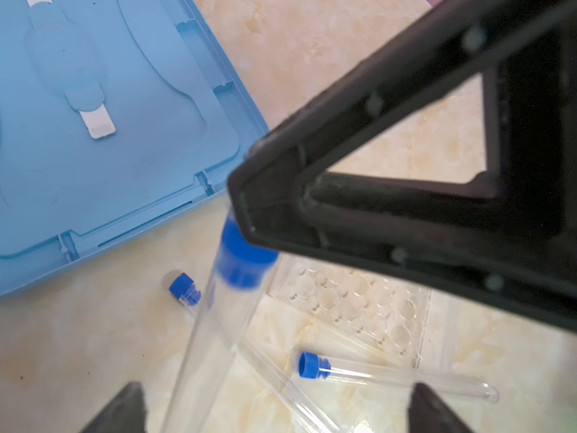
The distance between the camera and the point at [150, 123] comes out to 27.6 cm.
Seen from the camera, the point at [297, 119] lies at a depth of 6.3 cm.
Seen from the camera, the point at [171, 235] lies at a depth of 25.6 cm.
The 3D distance between the point at [20, 193] and the point at [150, 123] comes to 10.4 cm.
